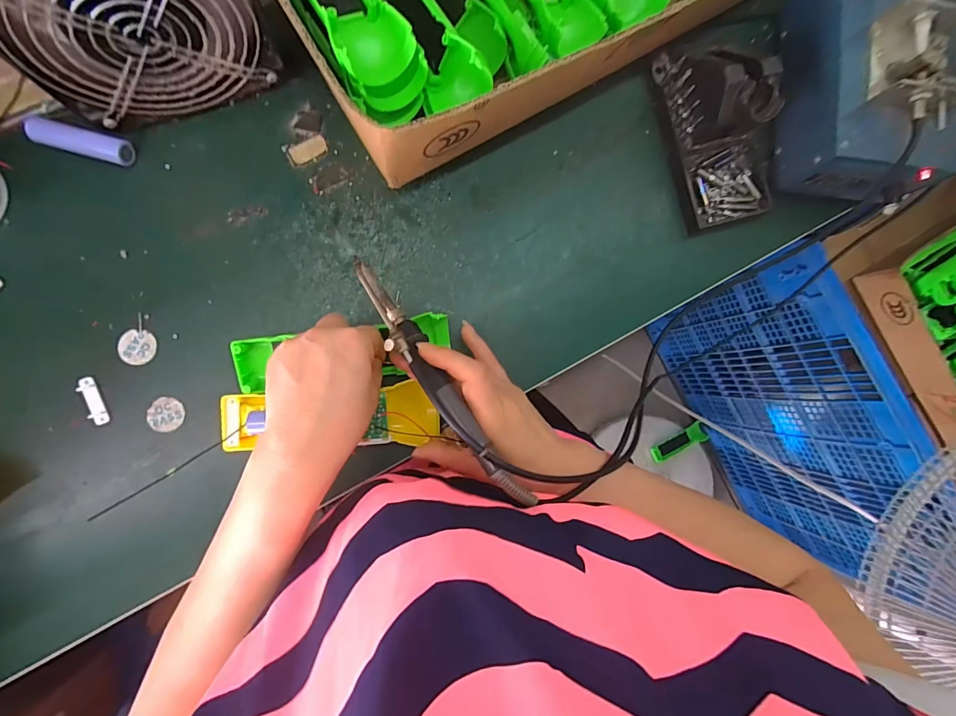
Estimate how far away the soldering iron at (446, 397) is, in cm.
27.4
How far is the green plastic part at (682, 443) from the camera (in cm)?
109.4
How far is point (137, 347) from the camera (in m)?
0.33
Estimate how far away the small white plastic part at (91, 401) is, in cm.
32.3
